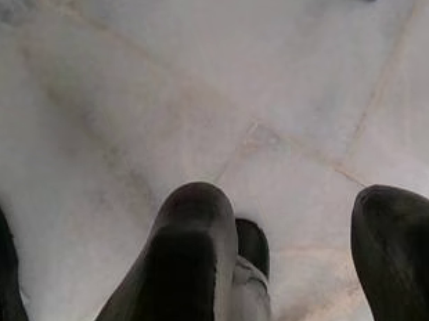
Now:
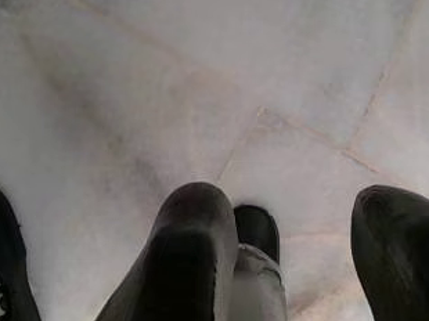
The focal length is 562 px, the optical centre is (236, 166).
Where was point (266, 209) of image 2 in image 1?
[257, 223]
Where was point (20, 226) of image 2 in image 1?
[12, 236]
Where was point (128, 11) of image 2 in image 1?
[126, 27]
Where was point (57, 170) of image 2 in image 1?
[52, 181]
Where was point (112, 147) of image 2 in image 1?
[108, 159]
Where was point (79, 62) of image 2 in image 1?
[77, 76]
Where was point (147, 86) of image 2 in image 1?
[143, 100]
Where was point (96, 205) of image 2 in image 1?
[90, 216]
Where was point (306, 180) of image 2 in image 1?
[298, 195]
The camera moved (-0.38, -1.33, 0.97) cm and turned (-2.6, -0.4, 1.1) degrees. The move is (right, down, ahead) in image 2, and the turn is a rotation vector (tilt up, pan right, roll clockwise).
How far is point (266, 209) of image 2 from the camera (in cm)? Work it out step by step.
Match in image 1: (257, 223)
Lens distortion: small
With the camera's turn undone = (257, 223) rotated by (2.6, 0.4, -1.1) degrees = (262, 197)
Disparity in y = 197 - 209 = -12 px
Pixels from centre = 197 - 166 = 31 px
Depth = (focal length * move down - pixels from centre * move ahead) / disparity = (562 * (-1.33) - 31 * 0.97) / (-12) = (-747.46 - 30.07) / (-12) = -777.53 / (-12) = 64.8 cm
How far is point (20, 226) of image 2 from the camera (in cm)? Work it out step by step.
Match in image 1: (12, 236)
Lens distortion: small
With the camera's turn undone = (12, 236) rotated by (2.6, 0.4, -1.1) degrees = (19, 214)
Disparity in y = 214 - 226 = -12 px
Pixels from centre = 214 - 166 = 48 px
Depth = (focal length * move down - pixels from centre * move ahead) / disparity = (562 * (-1.33) - 48 * 0.97) / (-12) = (-747.46 - 46.56) / (-12) = -794.02 / (-12) = 66.2 cm
